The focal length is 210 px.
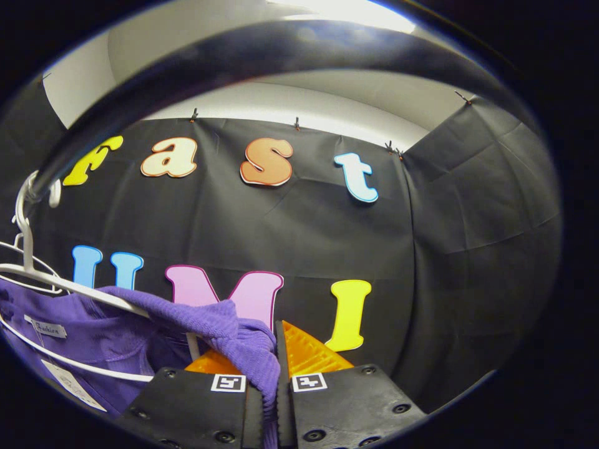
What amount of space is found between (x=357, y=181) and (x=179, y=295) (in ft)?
2.78

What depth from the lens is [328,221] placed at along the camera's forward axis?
2.410 ft

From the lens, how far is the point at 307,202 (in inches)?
28.66

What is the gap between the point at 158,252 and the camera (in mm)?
484

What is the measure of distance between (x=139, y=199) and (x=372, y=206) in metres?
0.93

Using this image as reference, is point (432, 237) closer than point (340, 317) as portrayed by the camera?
No

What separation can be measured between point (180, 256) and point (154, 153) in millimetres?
498

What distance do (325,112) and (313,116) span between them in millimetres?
183

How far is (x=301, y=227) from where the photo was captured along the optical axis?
0.69m

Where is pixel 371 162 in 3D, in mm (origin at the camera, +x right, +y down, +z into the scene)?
(389, -365, 951)

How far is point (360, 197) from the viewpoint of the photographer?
814 mm

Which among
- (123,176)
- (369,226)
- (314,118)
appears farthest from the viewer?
(314,118)

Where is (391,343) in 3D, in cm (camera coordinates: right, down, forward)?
(43.3, 57.2, 64.7)

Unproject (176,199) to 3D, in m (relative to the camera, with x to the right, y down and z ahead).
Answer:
(-0.406, -0.098, 0.568)

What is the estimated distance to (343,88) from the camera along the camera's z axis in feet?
5.20

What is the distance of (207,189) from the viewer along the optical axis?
61.8cm

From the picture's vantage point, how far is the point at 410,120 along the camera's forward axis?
196.6cm

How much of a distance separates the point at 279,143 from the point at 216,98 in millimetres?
1087

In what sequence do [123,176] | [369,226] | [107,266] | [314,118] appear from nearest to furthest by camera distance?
[107,266], [123,176], [369,226], [314,118]

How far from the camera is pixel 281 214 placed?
68.2cm

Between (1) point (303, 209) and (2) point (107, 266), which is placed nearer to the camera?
(2) point (107, 266)

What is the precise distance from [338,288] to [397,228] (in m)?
0.45
